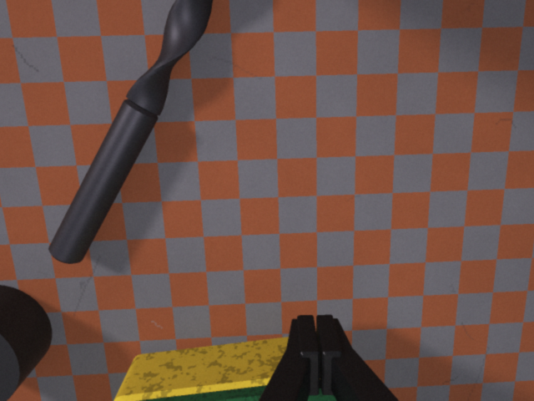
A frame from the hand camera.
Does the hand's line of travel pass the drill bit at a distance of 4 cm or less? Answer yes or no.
No.
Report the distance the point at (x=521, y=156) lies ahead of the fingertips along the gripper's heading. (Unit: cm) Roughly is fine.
2
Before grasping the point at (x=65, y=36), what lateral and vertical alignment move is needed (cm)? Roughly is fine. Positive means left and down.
(7, -9)
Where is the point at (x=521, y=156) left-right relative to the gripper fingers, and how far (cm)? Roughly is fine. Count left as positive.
-7
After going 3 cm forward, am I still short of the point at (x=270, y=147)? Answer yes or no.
No.
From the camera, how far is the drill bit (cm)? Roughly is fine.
12
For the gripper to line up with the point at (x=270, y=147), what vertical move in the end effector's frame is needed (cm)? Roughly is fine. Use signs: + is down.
-6
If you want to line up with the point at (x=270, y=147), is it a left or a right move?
left
